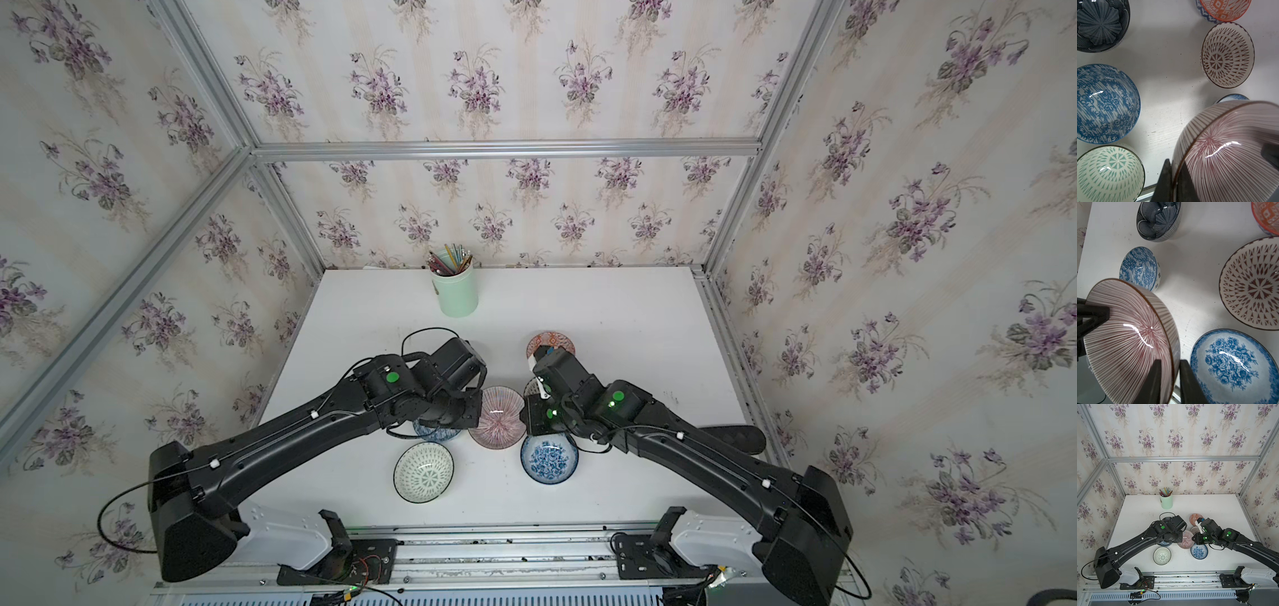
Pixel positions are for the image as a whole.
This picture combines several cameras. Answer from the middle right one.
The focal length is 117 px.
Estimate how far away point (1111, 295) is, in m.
0.122
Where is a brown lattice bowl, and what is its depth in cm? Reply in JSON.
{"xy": [1274, 284], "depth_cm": 17.8}
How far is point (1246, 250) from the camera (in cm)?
16.9
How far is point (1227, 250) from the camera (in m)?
0.224
